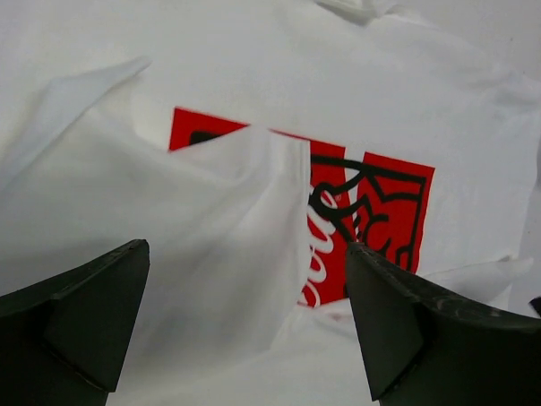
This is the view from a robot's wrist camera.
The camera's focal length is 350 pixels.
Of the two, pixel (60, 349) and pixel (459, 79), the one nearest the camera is pixel (60, 349).
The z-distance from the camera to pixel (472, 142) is 37.8 centimetres.
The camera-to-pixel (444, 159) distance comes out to 35.3 centimetres.
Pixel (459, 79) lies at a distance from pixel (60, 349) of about 38.8 centimetres.
